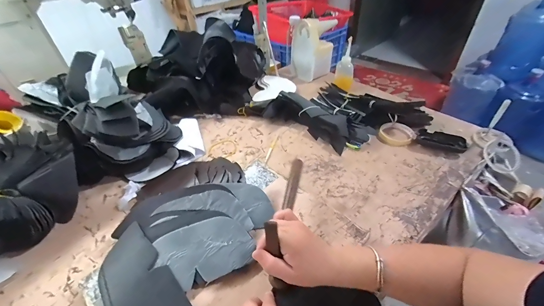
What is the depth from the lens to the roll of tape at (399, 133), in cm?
66.6
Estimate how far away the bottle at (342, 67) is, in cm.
83.7
